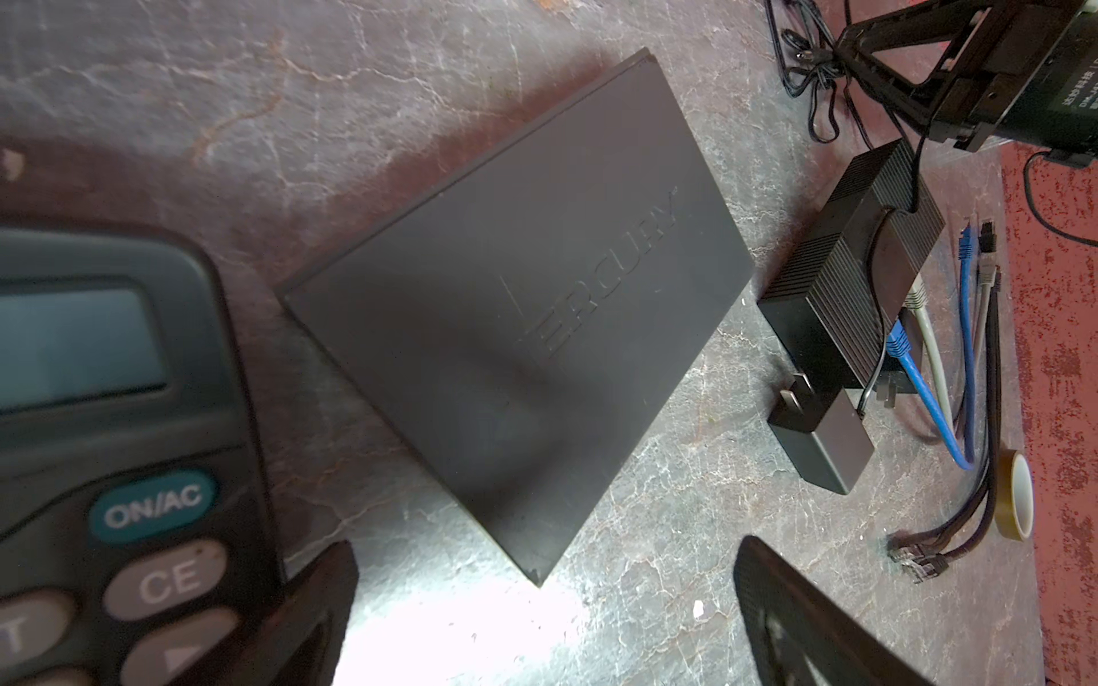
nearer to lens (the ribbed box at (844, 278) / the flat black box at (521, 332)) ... the flat black box
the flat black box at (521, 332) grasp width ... 3.9 inches
